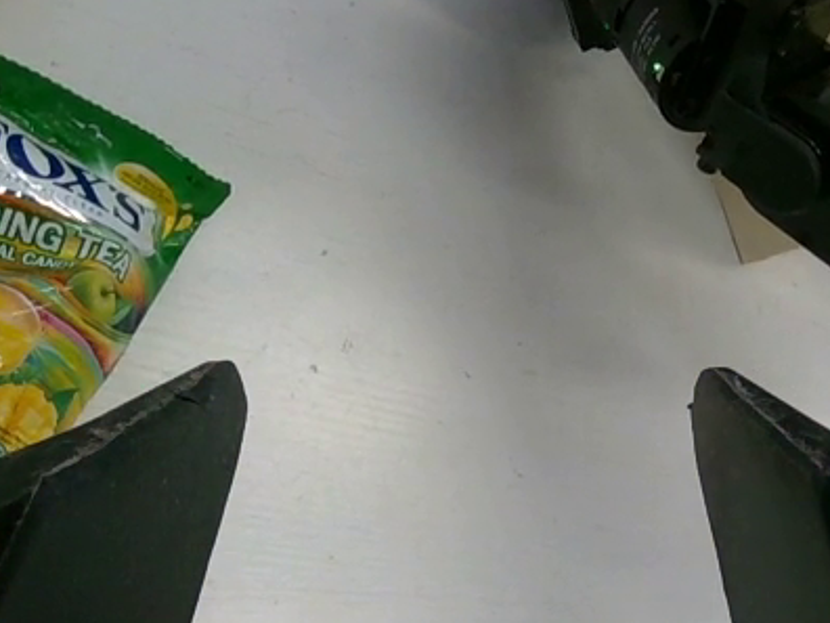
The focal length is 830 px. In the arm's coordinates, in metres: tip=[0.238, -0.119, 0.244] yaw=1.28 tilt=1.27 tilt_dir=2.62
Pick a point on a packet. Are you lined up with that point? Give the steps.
Packet: at (17, 225)
Where the gripper would land if it went straight down: (155, 475)
Gap right in the picture ≈ -0.066 m
Gap up in the picture ≈ 0.081 m
Picture right, in the arm's axes = (cos(yaw), sin(yaw)) = (cos(1.28), sin(1.28)) = (0.287, 0.958)
Picture up, in the arm's axes = (-sin(yaw), cos(yaw)) = (-0.958, 0.287)
Move = gap right * picture right + gap up * picture up = -0.066 * (0.287, 0.958) + 0.081 * (-0.958, 0.287) = (-0.097, -0.040) m
Target = tip + move = (0.238, -0.119) + (-0.097, -0.040) = (0.141, -0.159) m
Distance to move = sqrt((-0.097)^2 + (-0.040)^2) = 0.105 m
Lined up (within 0.02 m)? 0.105 >= 0.02, so no
